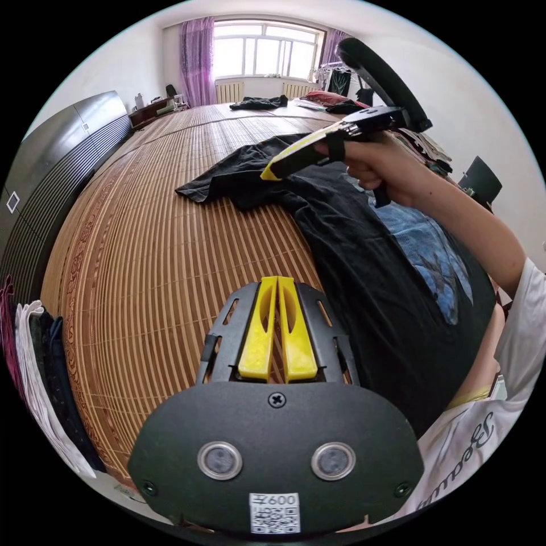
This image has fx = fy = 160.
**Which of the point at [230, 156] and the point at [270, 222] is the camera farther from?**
the point at [230, 156]

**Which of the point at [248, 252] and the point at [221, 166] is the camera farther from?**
the point at [221, 166]

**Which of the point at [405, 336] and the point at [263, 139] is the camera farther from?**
the point at [263, 139]

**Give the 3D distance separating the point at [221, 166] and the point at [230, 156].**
approximately 0.061 metres

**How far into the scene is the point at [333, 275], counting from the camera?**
approximately 0.243 metres

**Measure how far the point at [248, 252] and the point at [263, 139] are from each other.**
approximately 0.495 metres

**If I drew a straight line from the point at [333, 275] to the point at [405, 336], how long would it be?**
approximately 0.170 metres

